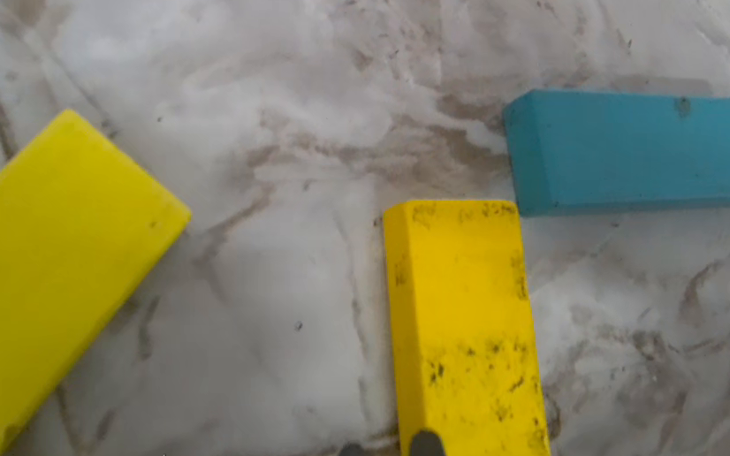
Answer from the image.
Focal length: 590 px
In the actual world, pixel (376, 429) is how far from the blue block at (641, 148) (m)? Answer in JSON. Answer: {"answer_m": 0.097}
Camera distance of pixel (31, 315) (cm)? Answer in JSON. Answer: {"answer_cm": 10.3}
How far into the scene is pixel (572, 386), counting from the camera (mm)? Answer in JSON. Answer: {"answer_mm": 157}
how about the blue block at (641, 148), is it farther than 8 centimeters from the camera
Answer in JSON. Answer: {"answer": true}
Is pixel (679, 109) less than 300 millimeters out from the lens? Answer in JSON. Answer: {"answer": true}
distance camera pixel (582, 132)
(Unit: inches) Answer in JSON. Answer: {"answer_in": 6.0}
